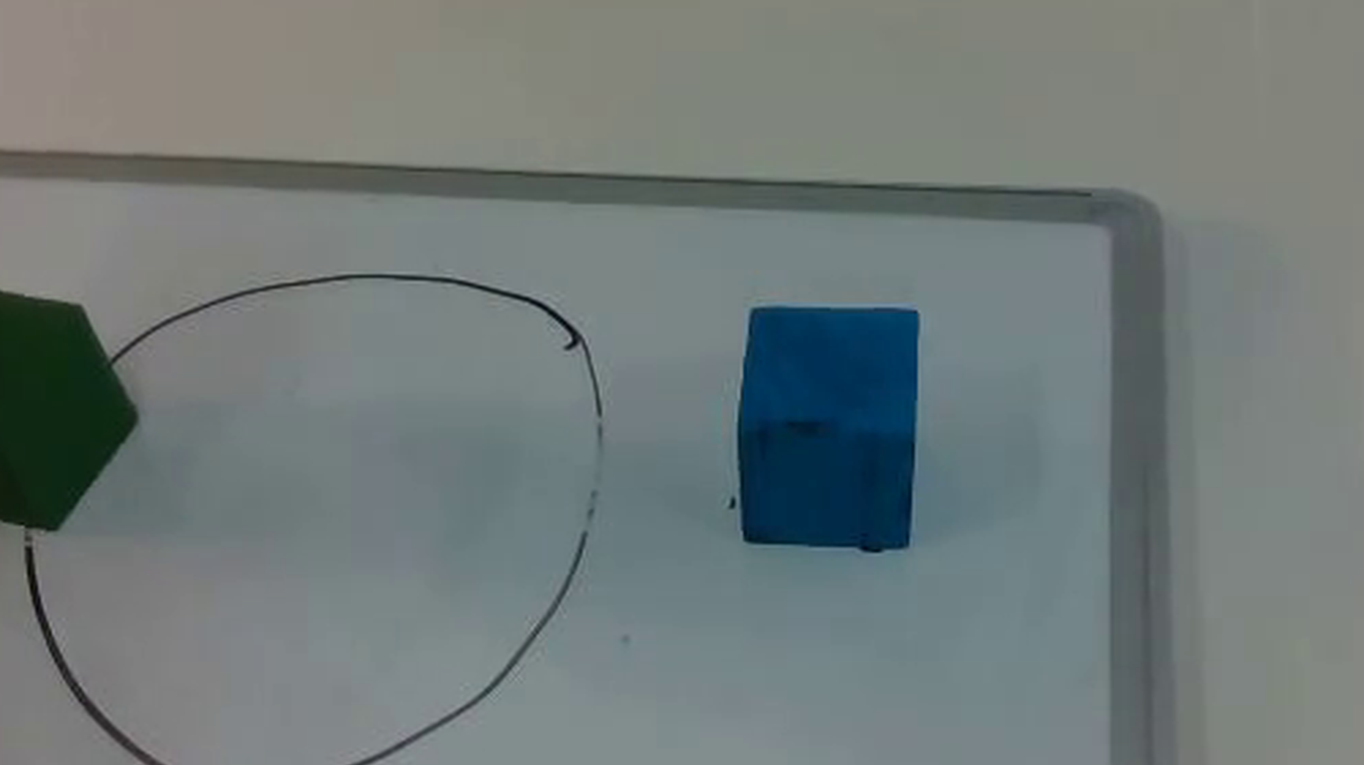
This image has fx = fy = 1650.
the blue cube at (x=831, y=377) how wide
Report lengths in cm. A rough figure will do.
5 cm

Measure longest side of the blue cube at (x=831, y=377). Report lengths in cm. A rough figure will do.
7 cm

